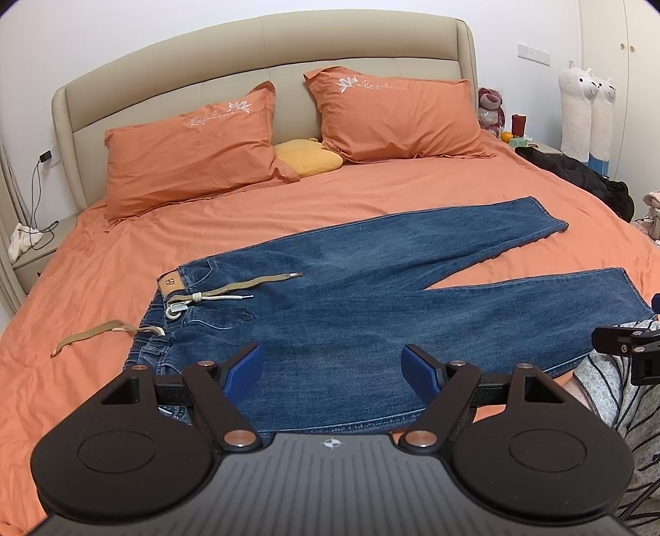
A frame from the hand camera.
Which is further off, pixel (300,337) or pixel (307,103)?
pixel (307,103)
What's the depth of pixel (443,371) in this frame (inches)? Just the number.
3.8
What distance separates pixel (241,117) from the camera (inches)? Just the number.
34.2
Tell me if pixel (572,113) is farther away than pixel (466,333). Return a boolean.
true
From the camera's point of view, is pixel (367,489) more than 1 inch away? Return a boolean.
true
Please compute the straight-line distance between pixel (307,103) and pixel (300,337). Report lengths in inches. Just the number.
38.6
